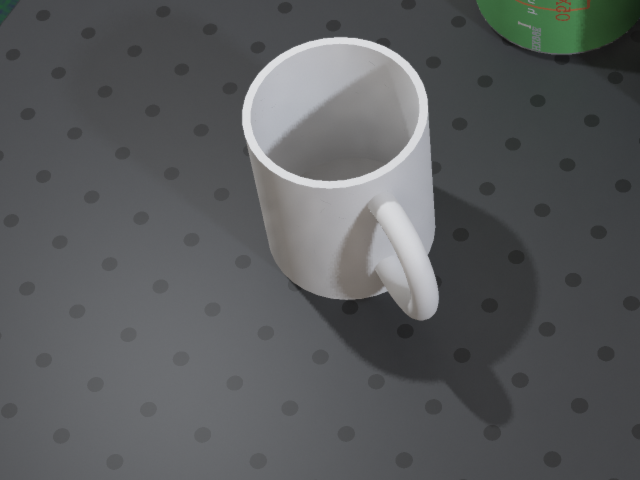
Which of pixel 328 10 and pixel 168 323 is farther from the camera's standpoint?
pixel 328 10

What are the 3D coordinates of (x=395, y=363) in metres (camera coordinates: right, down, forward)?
(0.028, 0.047, 0.639)

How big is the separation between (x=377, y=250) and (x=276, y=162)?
2.35 inches

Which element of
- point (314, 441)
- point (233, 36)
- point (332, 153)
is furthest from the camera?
point (233, 36)

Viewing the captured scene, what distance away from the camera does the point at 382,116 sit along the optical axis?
65.4 cm

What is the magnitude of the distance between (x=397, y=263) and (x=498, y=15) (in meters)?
0.129

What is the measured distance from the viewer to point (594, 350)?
0.634 metres

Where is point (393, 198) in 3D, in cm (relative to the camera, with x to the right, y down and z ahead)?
(2.6, -1.5, 59.8)

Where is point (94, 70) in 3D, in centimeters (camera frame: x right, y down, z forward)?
(-9.7, -7.3, 72.7)

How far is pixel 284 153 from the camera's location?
0.662 meters

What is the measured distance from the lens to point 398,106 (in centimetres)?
64.0

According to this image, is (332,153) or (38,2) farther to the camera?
(38,2)

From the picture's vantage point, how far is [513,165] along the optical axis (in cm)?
68.1

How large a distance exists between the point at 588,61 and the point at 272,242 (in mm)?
159

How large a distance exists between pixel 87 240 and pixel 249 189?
6.8 centimetres

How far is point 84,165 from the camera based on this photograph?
701mm

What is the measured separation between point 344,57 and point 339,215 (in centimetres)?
6.4

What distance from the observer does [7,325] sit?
66.3 cm

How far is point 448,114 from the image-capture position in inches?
27.46

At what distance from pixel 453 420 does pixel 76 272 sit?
6.42 inches

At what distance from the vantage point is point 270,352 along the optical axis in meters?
0.646

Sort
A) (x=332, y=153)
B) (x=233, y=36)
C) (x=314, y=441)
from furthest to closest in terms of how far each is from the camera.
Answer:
(x=233, y=36)
(x=332, y=153)
(x=314, y=441)

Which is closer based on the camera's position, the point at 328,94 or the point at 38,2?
the point at 328,94
